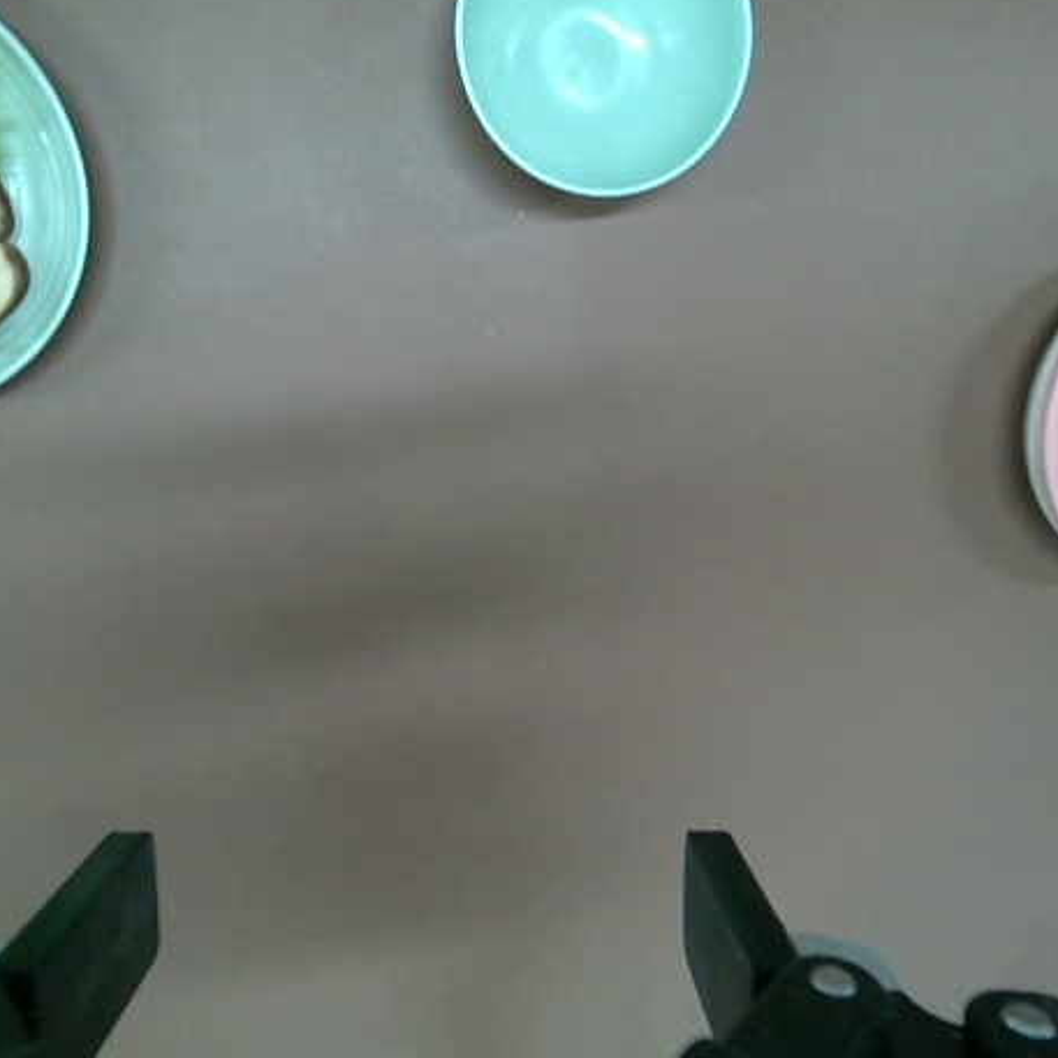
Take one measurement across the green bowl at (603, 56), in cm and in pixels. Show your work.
Physical size ≈ 13.0 cm
Edge pixels: (461, 71), (746, 71)
Apparent size = 746 − 461 = 285 px
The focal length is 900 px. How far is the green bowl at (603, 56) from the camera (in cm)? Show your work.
Distance from the camera = focal length × physical size / apparent size = 900 × 13.0 / 285 = 41.1 cm
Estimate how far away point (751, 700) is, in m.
0.545
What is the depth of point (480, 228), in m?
0.458
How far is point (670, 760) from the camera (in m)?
0.547
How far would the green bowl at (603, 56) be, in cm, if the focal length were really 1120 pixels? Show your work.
Distance from the camera = focal length × physical size / apparent size = 1120 × 13.0 / 285 = 51.1 cm
